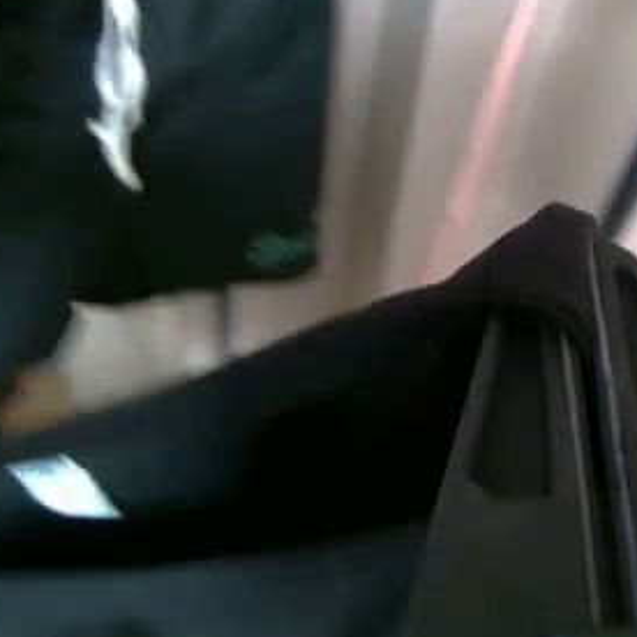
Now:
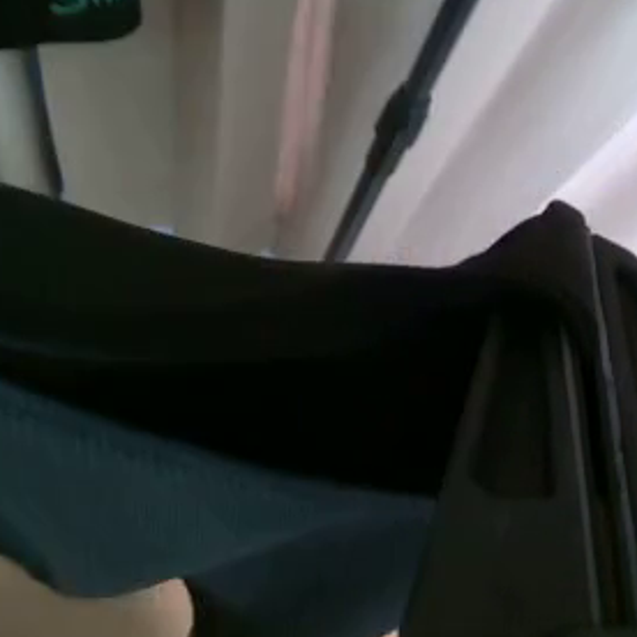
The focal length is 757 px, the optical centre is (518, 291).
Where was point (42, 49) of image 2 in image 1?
[235, 288]
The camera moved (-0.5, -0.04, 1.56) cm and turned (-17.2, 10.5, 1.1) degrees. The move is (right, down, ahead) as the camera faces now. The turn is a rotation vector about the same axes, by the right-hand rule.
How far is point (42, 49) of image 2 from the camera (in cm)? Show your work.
Same point in image 1: (235, 288)
Lens distortion: too large to triangulate
Estimated depth ≈ 77.5 cm
